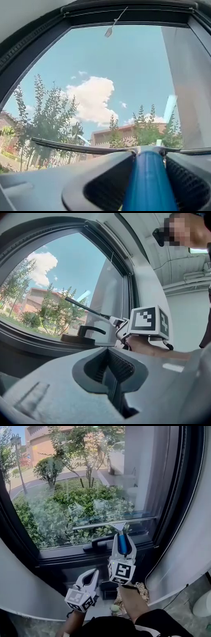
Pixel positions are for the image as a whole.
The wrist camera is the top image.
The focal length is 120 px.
Q1. Does the point at column 129, row 157 fall at a range of less than 7 cm from the camera? True or false?
A1. false

Q2. Of the blue handle near column 146, row 200 and the point at column 53, row 13, which has the smaller depth? Answer in a sentence.
A2. The blue handle near column 146, row 200 is closest.

Q3. What's the 3D distance the blue handle near column 146, row 200 to the point at column 118, row 163? Tell me briefly.
A3. Around 3.3 cm.

